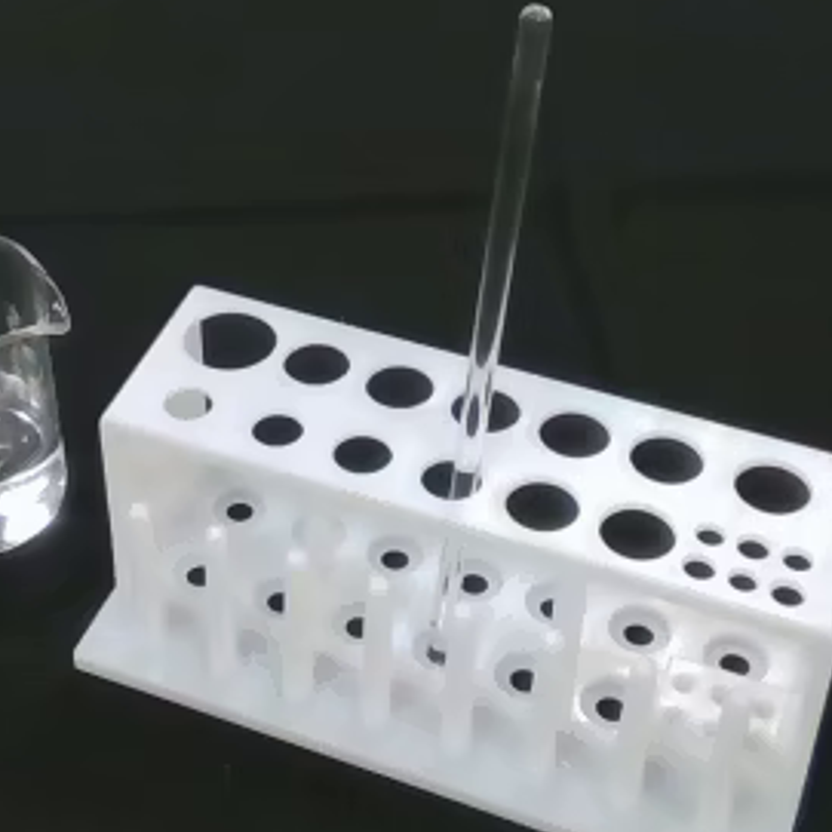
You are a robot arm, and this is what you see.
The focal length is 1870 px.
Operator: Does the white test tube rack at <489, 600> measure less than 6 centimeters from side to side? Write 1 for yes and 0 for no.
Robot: 0
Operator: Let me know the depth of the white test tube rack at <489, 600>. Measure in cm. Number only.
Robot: 56.3
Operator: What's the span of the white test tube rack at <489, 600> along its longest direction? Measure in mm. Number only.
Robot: 227
